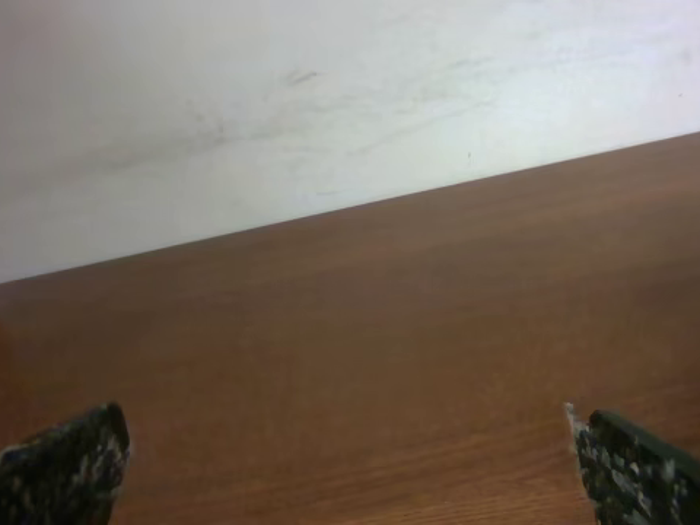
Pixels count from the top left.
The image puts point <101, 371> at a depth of 432mm.
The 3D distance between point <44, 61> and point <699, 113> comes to 780mm.
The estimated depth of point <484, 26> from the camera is 525mm.
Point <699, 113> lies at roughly 575mm from the camera.
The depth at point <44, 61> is 533mm.
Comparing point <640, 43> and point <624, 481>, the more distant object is point <640, 43>.
